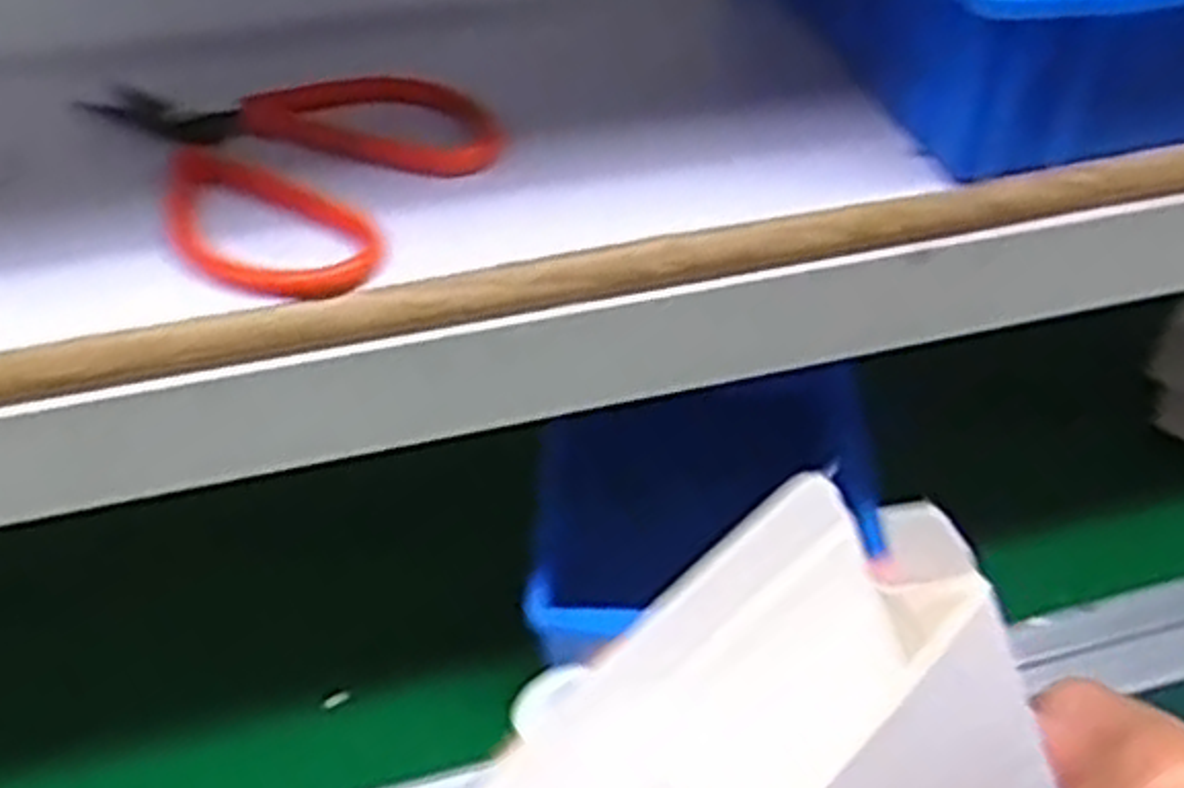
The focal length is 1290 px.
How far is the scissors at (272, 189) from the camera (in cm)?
37.5
